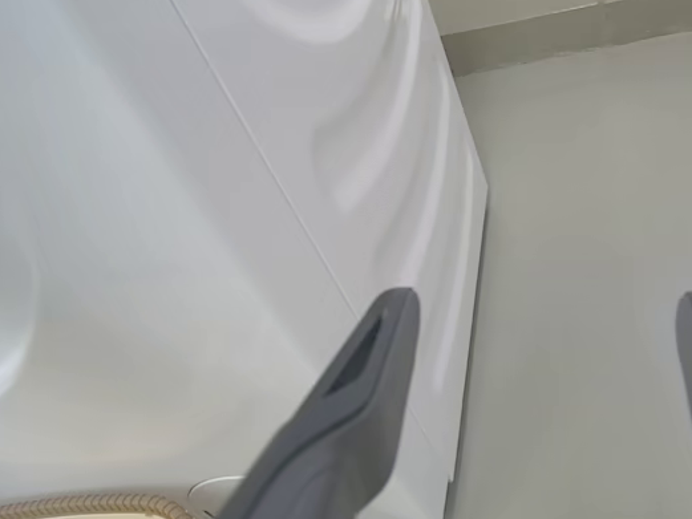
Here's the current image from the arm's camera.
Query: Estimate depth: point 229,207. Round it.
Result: roughly 31 centimeters
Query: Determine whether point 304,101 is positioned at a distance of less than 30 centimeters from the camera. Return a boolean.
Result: false
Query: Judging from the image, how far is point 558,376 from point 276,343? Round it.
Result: roughly 28 centimeters
